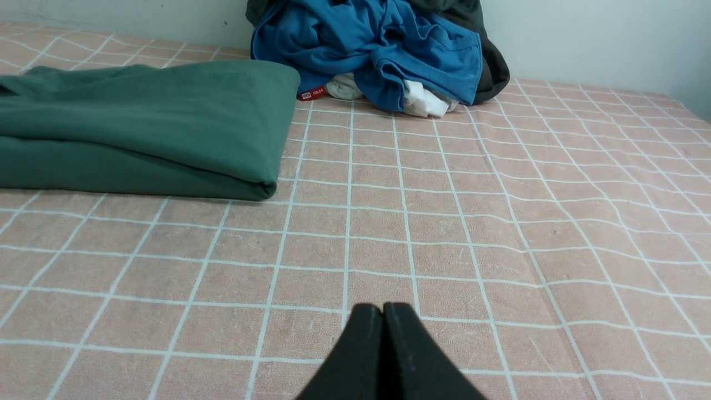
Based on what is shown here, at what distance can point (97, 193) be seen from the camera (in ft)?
1.271

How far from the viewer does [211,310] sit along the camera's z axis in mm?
301

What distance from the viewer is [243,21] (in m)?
0.704

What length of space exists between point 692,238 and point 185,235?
40.4 cm

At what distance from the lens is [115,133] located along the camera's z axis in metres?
0.373

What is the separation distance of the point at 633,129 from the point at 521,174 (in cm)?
22.1

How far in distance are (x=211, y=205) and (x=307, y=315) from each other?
0.438ft

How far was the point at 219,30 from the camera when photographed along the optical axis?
0.713m

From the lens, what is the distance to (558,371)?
0.961 ft

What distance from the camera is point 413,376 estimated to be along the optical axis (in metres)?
0.082

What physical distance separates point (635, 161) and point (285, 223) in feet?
1.267

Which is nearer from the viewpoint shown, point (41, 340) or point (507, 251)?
point (41, 340)

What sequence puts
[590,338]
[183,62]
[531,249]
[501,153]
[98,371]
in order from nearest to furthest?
1. [98,371]
2. [590,338]
3. [531,249]
4. [501,153]
5. [183,62]

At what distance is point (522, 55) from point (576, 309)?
1.636ft

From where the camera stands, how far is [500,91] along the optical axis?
63.5 centimetres

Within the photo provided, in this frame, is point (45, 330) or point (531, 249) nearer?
point (45, 330)

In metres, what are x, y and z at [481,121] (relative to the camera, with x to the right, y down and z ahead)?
(0.134, -0.102, 0.589)

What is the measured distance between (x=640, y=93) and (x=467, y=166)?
398 mm

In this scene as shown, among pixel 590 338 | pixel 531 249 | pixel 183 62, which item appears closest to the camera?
pixel 590 338

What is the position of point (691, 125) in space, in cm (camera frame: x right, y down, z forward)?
(41.0, -10.5, 63.8)

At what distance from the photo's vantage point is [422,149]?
1.684 feet

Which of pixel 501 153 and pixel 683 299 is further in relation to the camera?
pixel 501 153

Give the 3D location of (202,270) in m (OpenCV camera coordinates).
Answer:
(-0.106, 0.040, 0.328)
